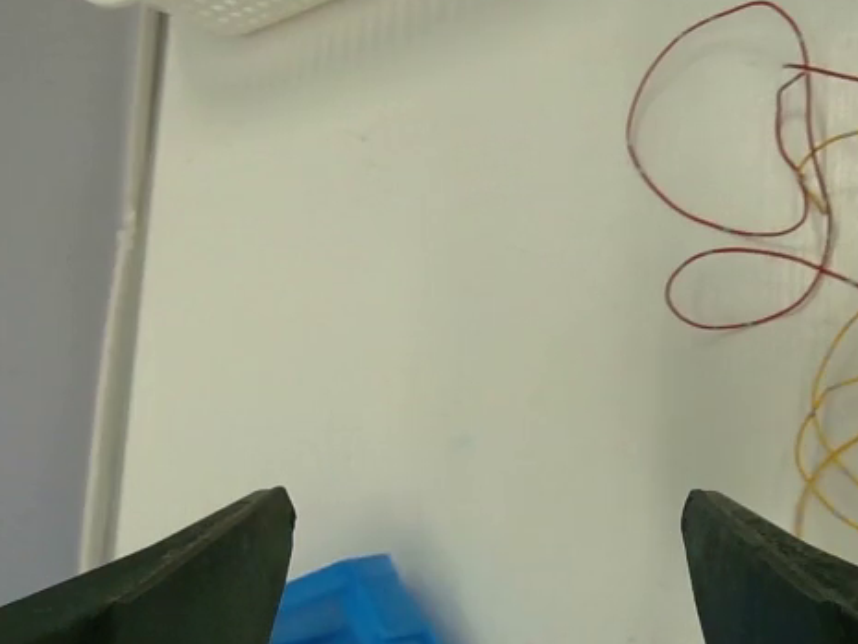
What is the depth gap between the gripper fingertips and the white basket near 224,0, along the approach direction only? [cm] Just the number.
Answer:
36.1
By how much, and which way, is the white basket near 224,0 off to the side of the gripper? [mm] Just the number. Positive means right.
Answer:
-157
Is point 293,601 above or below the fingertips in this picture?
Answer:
below
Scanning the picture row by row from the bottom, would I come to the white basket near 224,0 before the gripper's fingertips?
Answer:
no
